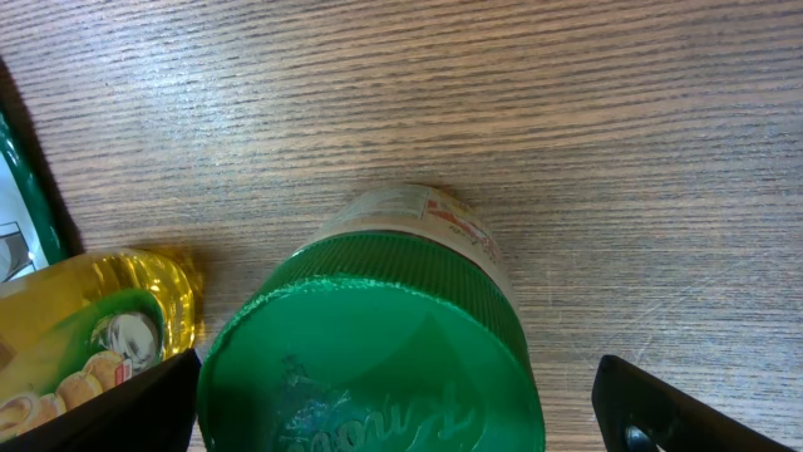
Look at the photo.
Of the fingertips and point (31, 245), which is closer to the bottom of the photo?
The fingertips
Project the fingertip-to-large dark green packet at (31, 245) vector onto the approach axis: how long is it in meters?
0.072m
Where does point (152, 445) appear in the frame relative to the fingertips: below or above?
Below
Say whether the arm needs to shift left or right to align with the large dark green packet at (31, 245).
Left
